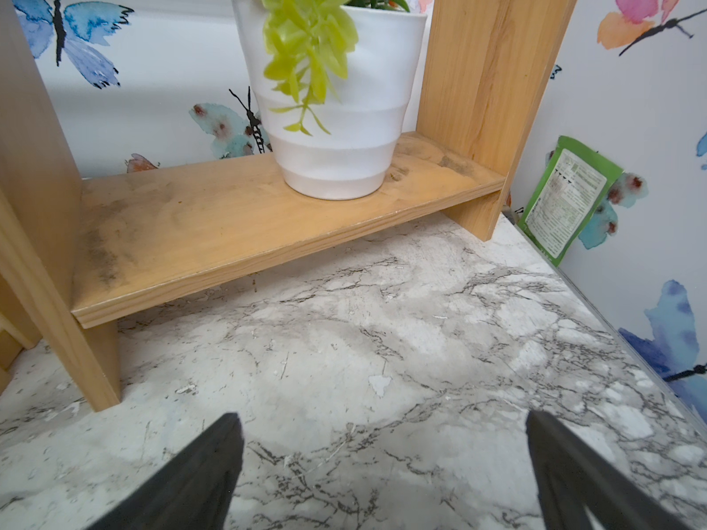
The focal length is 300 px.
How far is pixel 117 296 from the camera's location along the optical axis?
0.530ft

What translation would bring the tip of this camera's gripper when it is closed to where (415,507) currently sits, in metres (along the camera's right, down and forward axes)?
(0.025, 0.072, 0.064)

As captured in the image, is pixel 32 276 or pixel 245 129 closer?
pixel 32 276

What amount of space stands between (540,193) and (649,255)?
0.155 metres

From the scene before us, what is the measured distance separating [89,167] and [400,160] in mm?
413

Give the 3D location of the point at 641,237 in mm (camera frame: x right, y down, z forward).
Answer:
(291, -25, 275)

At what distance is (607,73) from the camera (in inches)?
11.71

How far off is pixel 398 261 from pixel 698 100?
0.291m

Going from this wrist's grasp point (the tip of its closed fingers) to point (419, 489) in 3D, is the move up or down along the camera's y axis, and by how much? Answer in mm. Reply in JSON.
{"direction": "down", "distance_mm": 67}

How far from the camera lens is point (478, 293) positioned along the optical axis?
28.2cm

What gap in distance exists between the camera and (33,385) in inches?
8.04

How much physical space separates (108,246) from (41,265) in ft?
0.187

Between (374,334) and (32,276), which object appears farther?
(374,334)

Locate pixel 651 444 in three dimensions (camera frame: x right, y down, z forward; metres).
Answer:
(0.200, 0.112, 0.183)

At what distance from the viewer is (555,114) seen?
1.203 ft

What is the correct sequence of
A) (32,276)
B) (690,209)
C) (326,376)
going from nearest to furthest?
1. (32,276)
2. (326,376)
3. (690,209)

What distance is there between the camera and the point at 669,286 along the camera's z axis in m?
0.254

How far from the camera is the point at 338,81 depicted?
0.581 ft

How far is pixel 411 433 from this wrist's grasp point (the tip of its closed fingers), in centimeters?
10.8

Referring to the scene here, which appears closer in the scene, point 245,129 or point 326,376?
point 326,376

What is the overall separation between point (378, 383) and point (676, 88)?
35.7 centimetres

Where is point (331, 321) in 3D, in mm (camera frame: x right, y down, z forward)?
(-17, 44, 250)

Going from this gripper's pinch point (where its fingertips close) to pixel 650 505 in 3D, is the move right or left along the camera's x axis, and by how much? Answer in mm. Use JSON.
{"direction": "right", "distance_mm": 53}

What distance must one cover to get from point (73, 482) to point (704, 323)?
0.453 metres

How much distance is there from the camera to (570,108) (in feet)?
1.127

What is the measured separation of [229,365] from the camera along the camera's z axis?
0.716 feet

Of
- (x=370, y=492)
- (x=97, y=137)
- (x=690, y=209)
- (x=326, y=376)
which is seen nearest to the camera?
(x=370, y=492)
